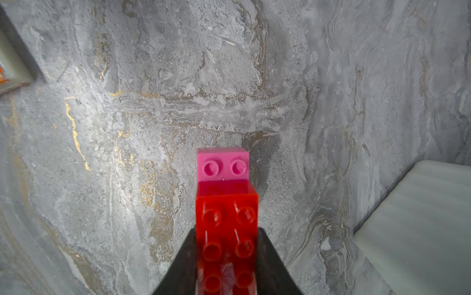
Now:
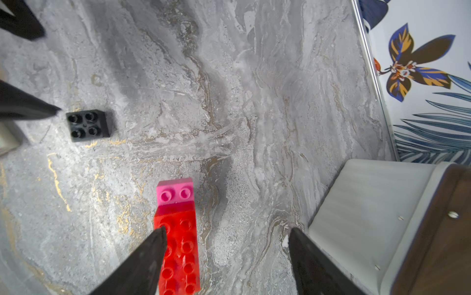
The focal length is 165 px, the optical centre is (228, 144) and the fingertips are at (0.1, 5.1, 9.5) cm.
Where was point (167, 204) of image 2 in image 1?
[211, 180]
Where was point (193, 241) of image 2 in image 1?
[253, 240]
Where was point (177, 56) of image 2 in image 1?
out of view
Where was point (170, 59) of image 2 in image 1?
out of view
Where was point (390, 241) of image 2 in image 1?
out of view
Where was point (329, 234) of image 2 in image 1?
[386, 245]
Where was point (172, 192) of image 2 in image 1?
[219, 164]
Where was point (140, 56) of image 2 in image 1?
out of view
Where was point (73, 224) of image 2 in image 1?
[91, 186]
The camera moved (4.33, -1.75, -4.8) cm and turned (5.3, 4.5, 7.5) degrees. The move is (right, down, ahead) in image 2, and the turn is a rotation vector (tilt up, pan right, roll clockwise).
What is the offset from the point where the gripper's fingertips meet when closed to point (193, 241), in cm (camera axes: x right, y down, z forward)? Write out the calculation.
Match in image 1: (253, 240)
Lens distortion: small
Corrected for the turn = (253, 240) rotated by (-5.3, -4.5, -7.5) degrees = (255, 257)
Parallax in x = 255 - 193 = 62 px
Pixels from centre = 255 - 228 = 27 px
Depth = (focal length * move right - pixels from centre * move ahead) / parallax = (165 * 4.33 - 27 * (-4.8)) / 62 = (714.45 - (-129.6)) / 62 = 844.05 / 62 = 13.6 cm
Right of the camera ≈ -2.9 cm
Down from the camera ≈ 7.4 cm
From the fingertips = (right, down, depth) - fingertips = (-2.9, 7.4, 13.6) - (0.1, 5.1, 9.5) = (-3.0, 2.3, 4.1) cm
Is that point where the fingertips would close? no
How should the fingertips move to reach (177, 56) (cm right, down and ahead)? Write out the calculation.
Match in image 1: out of view, so can't triangulate
Depth ≈ 23.2 cm
Right of the camera ≈ -7.1 cm
Down from the camera ≈ -11.6 cm
From the fingertips = (right, down, depth) - fingertips = (-7.1, -11.6, 23.2) - (0.1, 5.1, 9.5) = (-7.2, -16.7, 13.7) cm
Is that point where the fingertips would close? no
